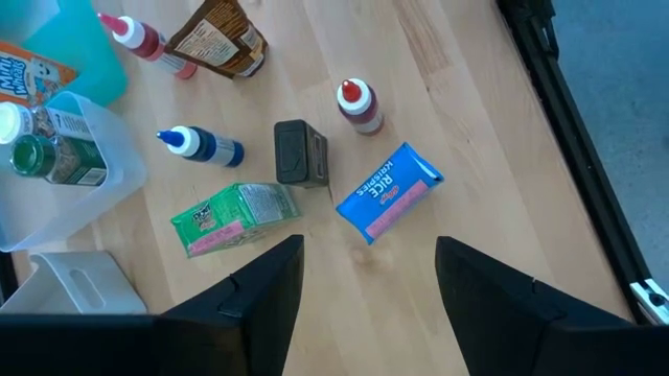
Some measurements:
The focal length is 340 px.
the green packet sideways correction:
Left: 9.6 centimeters.
the green packet depth:
27.3 centimeters.
the blue-capped bottle lateral position vs fingertips:
Left: 14.8 centimeters.
the green jar left/right from fingers:
Left: 30.5 centimeters.
